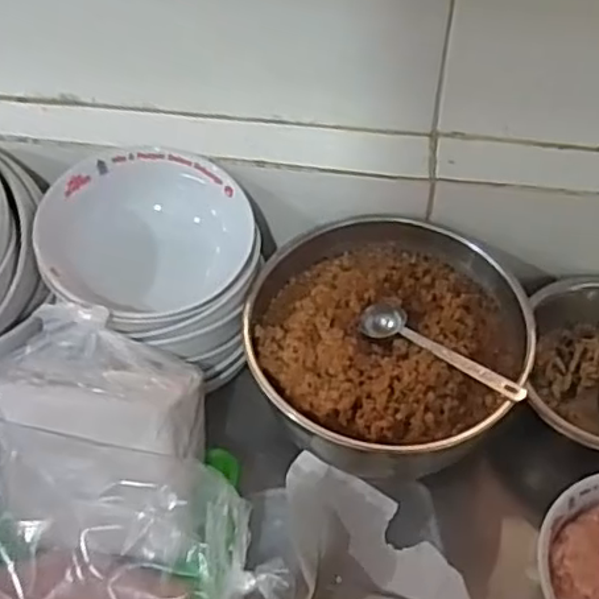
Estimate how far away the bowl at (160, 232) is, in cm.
57.5
